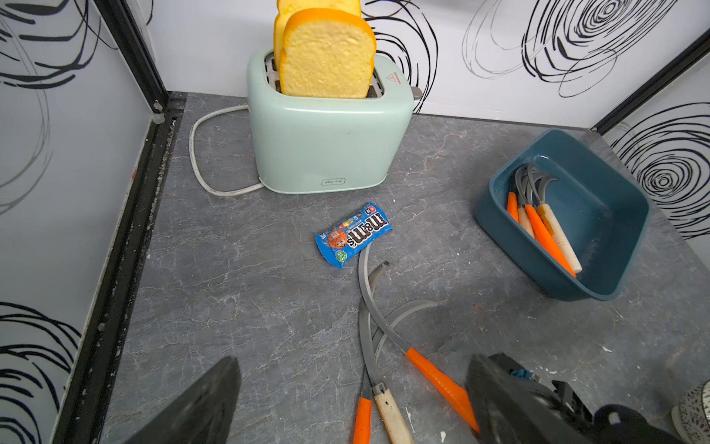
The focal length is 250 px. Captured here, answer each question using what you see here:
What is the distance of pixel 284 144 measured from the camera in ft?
1.044

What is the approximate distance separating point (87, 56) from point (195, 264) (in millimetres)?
307

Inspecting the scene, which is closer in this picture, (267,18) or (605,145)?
(267,18)

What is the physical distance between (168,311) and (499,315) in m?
0.472

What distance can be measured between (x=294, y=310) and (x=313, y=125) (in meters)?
0.227

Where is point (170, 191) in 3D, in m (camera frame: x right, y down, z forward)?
(-0.277, -0.046, 0.377)

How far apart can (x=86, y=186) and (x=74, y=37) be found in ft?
0.585

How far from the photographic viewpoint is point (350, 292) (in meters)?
0.364

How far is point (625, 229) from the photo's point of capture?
1.623 ft

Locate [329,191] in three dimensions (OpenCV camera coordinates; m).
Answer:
(-0.039, -0.051, 0.419)

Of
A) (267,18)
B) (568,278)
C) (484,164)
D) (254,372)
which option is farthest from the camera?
(484,164)

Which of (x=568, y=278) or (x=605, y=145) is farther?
(x=605, y=145)

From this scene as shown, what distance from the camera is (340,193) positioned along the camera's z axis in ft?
1.450

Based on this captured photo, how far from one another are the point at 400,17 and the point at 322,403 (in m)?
0.609

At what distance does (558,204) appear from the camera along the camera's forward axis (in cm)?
54.8

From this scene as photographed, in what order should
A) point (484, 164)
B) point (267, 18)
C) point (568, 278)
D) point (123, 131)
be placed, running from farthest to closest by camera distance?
1. point (484, 164)
2. point (267, 18)
3. point (123, 131)
4. point (568, 278)

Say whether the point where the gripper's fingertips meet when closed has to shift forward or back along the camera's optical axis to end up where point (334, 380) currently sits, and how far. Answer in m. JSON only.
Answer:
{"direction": "forward", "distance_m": 0.213}

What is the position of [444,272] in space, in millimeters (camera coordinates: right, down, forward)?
(153, 76, 412)

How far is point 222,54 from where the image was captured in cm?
46.9

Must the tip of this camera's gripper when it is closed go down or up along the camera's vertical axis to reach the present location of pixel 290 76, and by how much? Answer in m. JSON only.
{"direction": "up", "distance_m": 0.204}

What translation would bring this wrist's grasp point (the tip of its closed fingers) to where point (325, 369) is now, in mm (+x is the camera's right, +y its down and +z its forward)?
(-34, 120, 216)

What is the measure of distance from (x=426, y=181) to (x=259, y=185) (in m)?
0.317

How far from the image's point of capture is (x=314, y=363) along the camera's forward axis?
312 millimetres

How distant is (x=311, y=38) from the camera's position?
243 mm

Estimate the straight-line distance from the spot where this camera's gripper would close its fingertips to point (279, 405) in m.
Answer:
0.253

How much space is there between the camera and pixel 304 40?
0.243 m

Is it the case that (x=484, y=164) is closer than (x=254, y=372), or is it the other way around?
(x=254, y=372)
